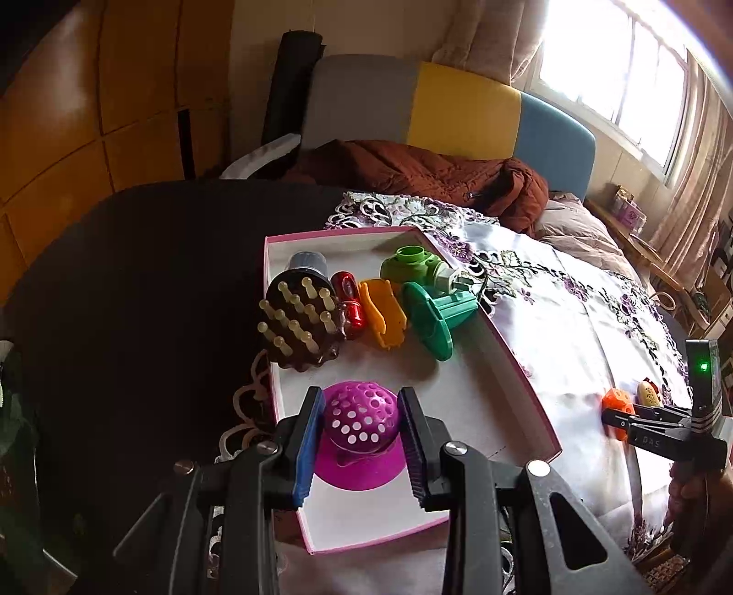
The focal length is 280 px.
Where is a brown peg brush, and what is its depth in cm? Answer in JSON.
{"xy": [298, 321], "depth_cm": 18.1}
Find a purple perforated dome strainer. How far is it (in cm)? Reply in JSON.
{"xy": [359, 421], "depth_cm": 9.3}
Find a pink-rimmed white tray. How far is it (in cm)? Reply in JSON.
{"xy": [466, 389], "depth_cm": 22.0}
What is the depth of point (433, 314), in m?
0.22
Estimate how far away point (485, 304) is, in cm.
30.8
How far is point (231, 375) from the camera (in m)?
0.21
